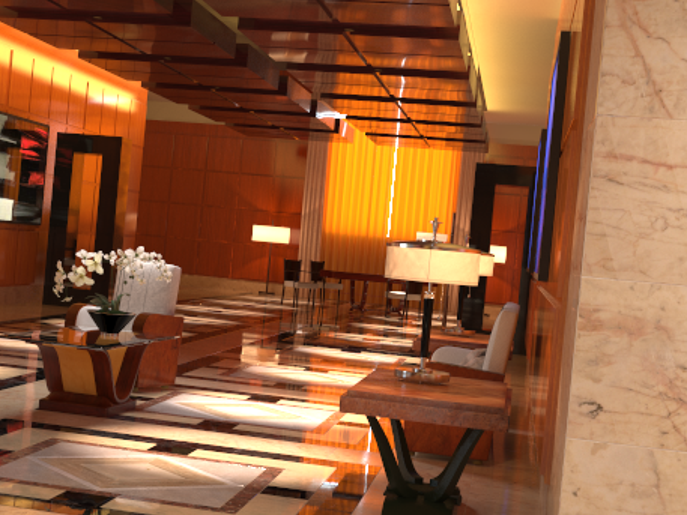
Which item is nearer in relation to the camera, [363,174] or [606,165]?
[606,165]

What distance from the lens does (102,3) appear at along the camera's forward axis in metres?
12.2

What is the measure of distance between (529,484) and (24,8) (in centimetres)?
815

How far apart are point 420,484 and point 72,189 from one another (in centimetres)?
1315

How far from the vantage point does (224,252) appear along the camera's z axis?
30.3 metres

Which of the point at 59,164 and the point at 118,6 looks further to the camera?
the point at 59,164

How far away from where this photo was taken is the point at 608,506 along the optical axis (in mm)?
5028

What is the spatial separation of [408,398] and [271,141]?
2461cm

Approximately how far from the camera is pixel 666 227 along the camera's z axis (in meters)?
5.01

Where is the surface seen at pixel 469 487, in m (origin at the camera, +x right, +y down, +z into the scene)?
(0.67, 1.24, 7.30)

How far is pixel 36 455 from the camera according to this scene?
680 centimetres

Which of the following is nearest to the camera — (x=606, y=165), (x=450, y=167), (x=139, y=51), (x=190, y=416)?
(x=606, y=165)

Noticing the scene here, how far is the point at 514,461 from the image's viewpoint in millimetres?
8413

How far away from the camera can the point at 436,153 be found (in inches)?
1166

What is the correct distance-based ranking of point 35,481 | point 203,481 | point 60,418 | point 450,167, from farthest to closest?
point 450,167 > point 60,418 > point 203,481 > point 35,481

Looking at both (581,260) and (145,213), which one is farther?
(145,213)

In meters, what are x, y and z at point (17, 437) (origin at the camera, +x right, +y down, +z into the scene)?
(-1.82, 1.01, 7.29)

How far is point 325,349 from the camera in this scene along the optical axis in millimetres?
15774

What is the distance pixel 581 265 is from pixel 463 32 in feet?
29.0

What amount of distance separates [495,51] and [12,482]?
566 inches

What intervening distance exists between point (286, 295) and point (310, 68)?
47.7ft

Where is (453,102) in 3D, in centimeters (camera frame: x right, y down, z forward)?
(149, -214, 1868)

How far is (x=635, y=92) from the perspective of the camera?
16.5 ft
